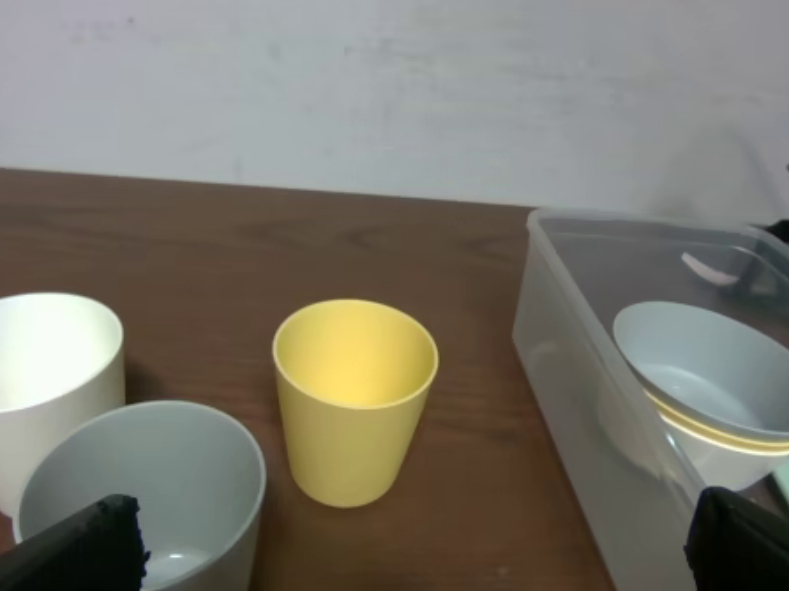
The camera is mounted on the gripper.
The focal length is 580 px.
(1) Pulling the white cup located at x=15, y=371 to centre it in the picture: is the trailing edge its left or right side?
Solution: left
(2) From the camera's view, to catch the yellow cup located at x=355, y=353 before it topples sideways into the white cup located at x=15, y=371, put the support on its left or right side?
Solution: left
